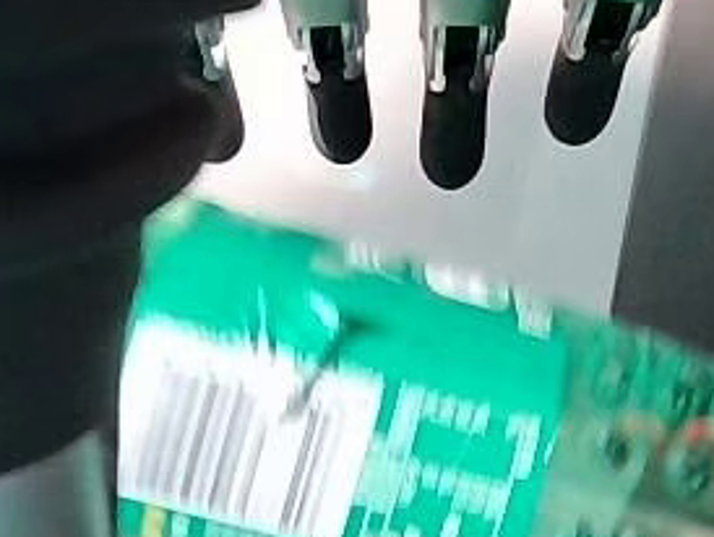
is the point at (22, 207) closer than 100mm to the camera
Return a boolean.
true
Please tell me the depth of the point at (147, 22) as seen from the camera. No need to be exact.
It's 54mm away.
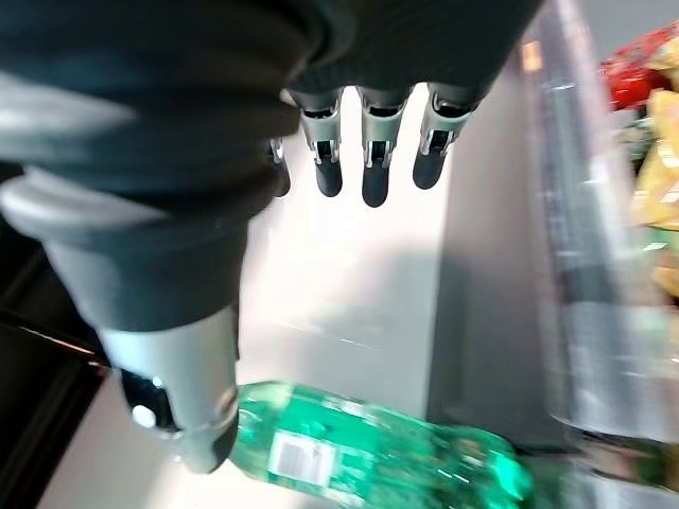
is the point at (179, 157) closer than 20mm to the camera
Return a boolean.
false
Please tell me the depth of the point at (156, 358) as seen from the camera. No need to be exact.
It's 66mm away.
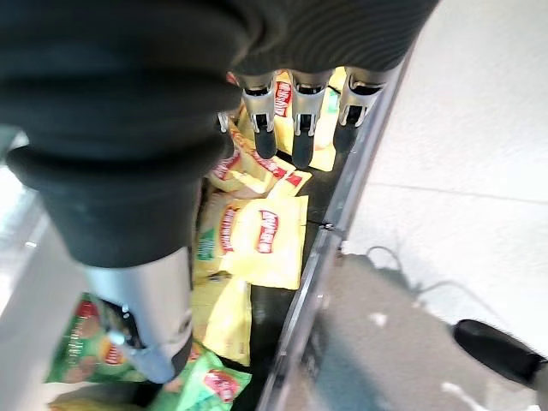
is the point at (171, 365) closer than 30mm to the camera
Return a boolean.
false
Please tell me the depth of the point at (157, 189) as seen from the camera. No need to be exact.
It's 54mm away.
